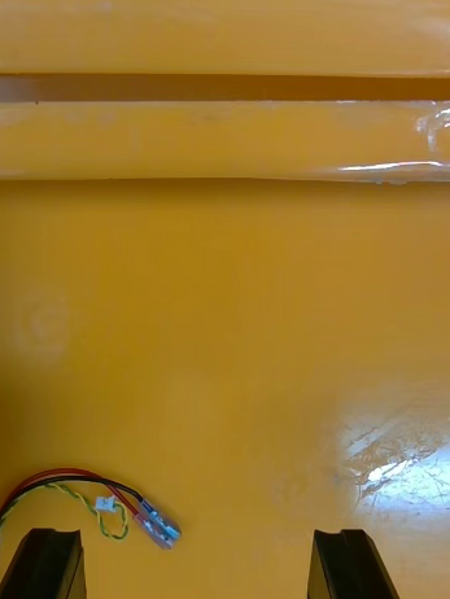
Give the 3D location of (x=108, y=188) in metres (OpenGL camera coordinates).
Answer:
(-0.039, 0.037, -0.170)

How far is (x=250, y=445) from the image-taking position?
0.21 metres

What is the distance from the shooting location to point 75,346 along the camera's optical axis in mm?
189

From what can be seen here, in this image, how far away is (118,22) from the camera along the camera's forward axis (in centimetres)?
9.5

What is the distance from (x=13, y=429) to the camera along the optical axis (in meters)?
0.20

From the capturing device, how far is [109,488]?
0.688 ft

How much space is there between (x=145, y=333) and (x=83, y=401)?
0.04 m

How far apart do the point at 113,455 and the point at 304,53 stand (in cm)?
16.6

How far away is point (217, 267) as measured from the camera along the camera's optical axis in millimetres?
182

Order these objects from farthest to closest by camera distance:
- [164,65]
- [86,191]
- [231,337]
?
1. [231,337]
2. [86,191]
3. [164,65]

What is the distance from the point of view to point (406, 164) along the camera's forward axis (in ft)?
0.35

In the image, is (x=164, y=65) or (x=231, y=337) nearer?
(x=164, y=65)

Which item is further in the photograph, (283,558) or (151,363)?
(283,558)

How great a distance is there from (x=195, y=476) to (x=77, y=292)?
0.09m

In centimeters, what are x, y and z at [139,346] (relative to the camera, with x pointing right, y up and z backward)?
(-3.2, -1.8, -19.0)

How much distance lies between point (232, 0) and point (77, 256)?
4.16 inches

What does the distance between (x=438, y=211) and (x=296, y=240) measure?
0.05 metres

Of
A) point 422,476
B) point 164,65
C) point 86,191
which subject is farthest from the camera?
point 422,476

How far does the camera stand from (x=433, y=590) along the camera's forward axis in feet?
0.80

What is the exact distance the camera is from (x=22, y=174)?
103 millimetres

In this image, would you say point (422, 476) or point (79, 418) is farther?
point (422, 476)

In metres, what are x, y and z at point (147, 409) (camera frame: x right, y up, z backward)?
(-0.031, -0.043, -0.199)

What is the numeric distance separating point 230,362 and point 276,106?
0.366 feet
